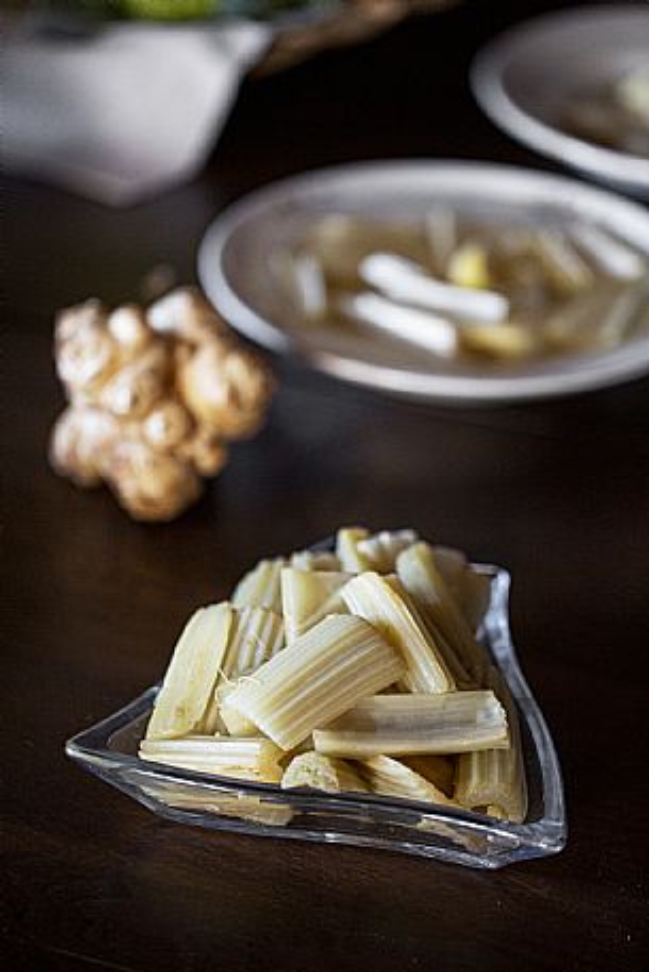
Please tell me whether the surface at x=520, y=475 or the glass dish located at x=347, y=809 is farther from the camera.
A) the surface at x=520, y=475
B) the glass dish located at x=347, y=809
A
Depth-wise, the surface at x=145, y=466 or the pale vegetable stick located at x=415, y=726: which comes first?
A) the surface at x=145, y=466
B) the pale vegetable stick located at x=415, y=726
B
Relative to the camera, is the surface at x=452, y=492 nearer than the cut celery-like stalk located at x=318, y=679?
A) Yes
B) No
B
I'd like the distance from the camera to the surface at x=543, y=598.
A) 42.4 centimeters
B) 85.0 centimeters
B
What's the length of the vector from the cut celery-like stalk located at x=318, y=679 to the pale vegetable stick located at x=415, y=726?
2.9 centimeters
